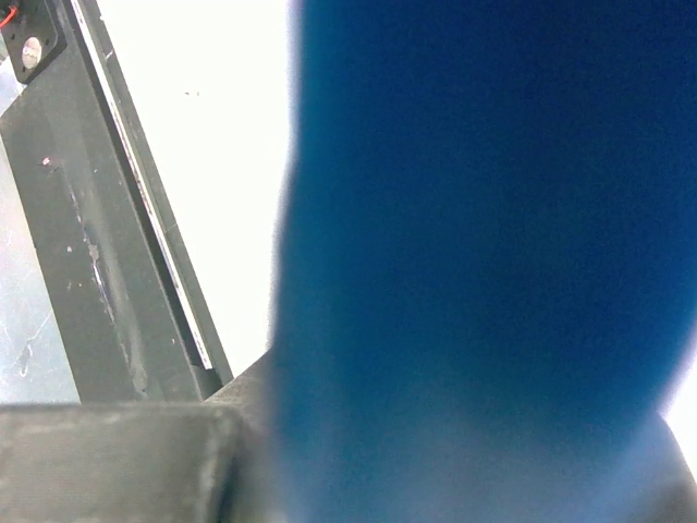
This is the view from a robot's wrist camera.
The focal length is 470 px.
Point (229, 81) has a depth from the camera of 34.0 cm.
Point (489, 193) has a depth from the camera of 26.7 cm.
Point (295, 88) has a depth from the camera of 31.3 cm.
Point (39, 174) has a depth from the camera of 43.0 cm.
Point (642, 384) has a depth from the camera of 23.7 cm.
Point (251, 351) has a depth from the camera of 33.0 cm.
The depth at point (102, 141) is 39.5 cm.
